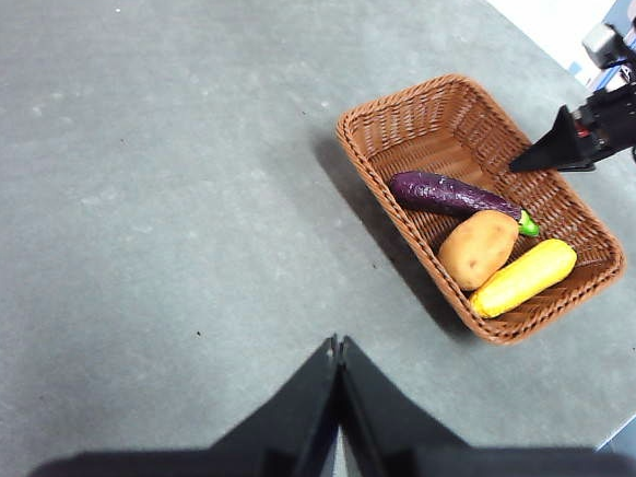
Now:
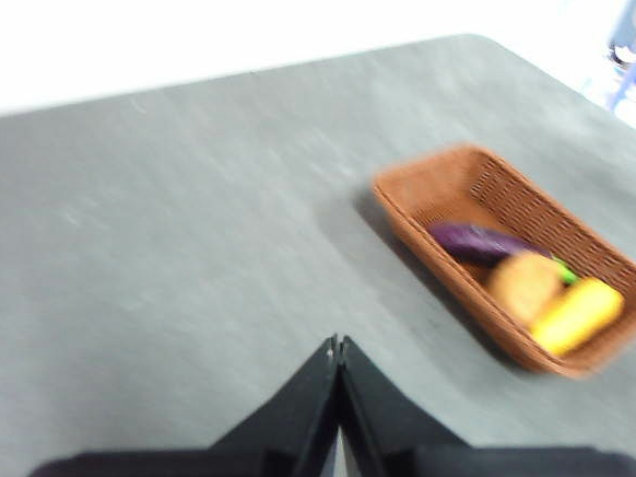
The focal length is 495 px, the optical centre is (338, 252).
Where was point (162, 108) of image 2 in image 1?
[141, 11]
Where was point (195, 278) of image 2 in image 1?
[159, 184]
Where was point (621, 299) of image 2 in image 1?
[574, 261]
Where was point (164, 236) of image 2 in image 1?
[130, 139]
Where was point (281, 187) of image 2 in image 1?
[257, 110]
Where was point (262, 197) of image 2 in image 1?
[237, 116]
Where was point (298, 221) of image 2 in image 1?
[271, 145]
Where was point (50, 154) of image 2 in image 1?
[18, 40]
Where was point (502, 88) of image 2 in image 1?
[490, 49]
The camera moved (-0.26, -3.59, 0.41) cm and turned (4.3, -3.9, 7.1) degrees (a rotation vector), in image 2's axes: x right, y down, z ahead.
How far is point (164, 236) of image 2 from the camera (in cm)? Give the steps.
Match in image 1: (130, 139)
Lens distortion: small
Without the rotation = (130, 139) rotated by (-4.3, 3.9, -7.1) degrees = (161, 203)
Parallax in y = 203 - 236 = -33 px
Pixels from centre = 203 - 252 = -49 px
Depth = (focal length · move down - pixels from centre · move ahead) / parallax = (495 · (-3.59) - (-49) · 0.41) / (-33) = (-1777.05 - (-20.09)) / (-33) = -1756.96 / (-33) = 53.2 cm
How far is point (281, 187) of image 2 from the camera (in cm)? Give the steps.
Match in image 1: (257, 110)
Lens distortion: small
Without the rotation = (257, 110) rotated by (-4.3, 3.9, -7.1) degrees = (278, 159)
Parallax in y = 159 - 187 = -28 px
Pixels from centre = 159 - 252 = -93 px
Depth = (focal length · move down - pixels from centre · move ahead) / parallax = (495 · (-3.59) - (-93) · 0.41) / (-28) = (-1777.05 - (-38.13)) / (-28) = -1738.92 / (-28) = 62.1 cm
